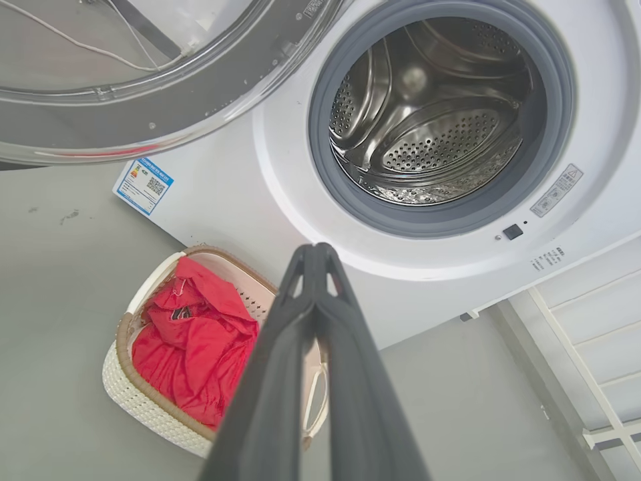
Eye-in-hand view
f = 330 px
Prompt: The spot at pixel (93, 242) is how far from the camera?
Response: The estimated depth of the spot at pixel (93, 242) from the camera is 551 mm.

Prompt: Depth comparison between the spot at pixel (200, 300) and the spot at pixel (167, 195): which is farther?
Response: Of the spot at pixel (200, 300) and the spot at pixel (167, 195), the more remote from the camera is the spot at pixel (167, 195).

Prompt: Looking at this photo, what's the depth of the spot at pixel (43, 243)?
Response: The distance from the camera to the spot at pixel (43, 243) is 498 mm.

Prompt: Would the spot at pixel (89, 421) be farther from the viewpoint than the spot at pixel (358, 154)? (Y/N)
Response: N

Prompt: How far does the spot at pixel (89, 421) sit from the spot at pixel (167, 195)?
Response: The spot at pixel (167, 195) and the spot at pixel (89, 421) sit about 345 mm from each other.

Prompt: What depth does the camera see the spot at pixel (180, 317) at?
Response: Measured from the camera, the spot at pixel (180, 317) is 485 mm away.

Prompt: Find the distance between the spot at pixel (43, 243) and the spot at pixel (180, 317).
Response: The actual distance between the spot at pixel (43, 243) and the spot at pixel (180, 317) is close to 245 mm.

